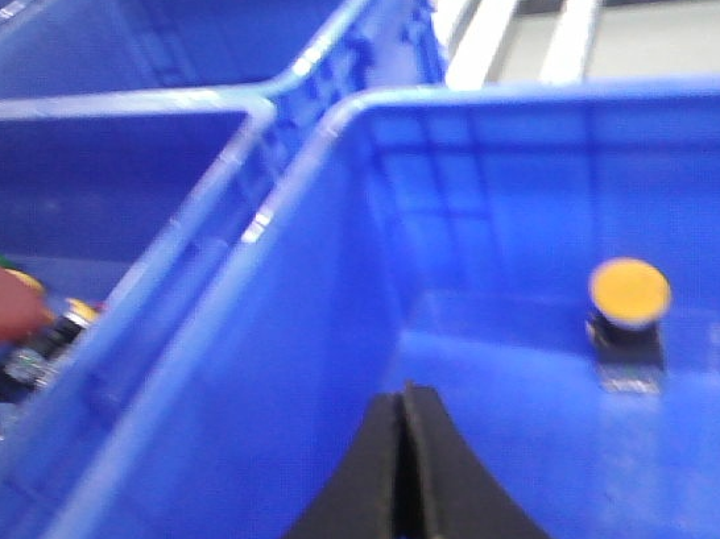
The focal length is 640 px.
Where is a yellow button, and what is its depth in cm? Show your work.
Position in the image: (628, 290)
Endpoints: (602, 263), (657, 318)
Size in pixels = √((657 − 602)² + (318 − 263)²) = 78 px
Real size ≈ 3.9 cm
Depth = focal length × real size / size in pixels = 640 × 3.9 / 78 = 32.0 cm
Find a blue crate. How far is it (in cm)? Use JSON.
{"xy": [292, 33], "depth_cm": 67.3}
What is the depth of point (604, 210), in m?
0.361
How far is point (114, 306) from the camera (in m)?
0.297
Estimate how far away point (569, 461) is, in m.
0.351
